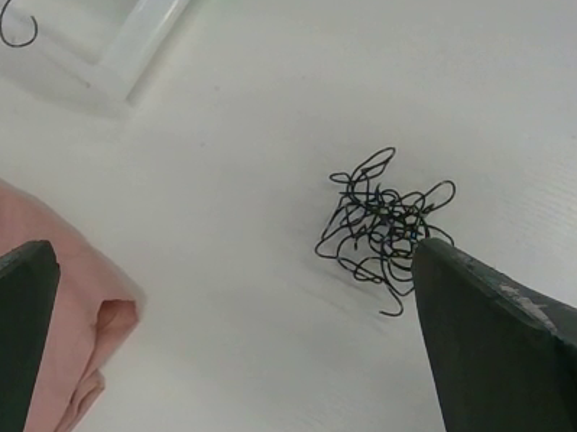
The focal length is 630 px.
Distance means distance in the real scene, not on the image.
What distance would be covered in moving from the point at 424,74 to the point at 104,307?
0.254 metres

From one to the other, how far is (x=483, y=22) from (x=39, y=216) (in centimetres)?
32.6

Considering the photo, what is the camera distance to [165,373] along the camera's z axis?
40.2cm

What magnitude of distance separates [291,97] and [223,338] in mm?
165

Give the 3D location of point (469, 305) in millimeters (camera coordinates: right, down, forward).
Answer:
(32, 16, 117)

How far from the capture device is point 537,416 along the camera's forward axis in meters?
0.093

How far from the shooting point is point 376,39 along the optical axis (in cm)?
41.7

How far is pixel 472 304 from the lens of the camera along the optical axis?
11.5 centimetres

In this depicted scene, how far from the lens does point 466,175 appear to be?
386 mm

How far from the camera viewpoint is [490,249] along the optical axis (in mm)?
375

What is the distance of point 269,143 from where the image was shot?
419mm

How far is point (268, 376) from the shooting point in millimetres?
388

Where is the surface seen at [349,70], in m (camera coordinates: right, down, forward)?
(0.040, -0.098, 0.417)

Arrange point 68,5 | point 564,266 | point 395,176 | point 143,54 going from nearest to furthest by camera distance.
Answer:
1. point 564,266
2. point 395,176
3. point 143,54
4. point 68,5

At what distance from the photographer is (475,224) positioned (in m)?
0.379

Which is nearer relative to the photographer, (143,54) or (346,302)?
(346,302)

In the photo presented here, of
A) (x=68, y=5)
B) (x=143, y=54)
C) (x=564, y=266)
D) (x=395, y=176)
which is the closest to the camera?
(x=564, y=266)

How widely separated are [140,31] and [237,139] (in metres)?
0.100

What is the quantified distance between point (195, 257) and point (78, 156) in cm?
12.3

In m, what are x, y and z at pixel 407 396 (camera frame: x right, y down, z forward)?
(0.066, 0.102, 0.369)

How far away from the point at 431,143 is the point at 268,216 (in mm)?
113

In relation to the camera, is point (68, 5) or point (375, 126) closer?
point (375, 126)
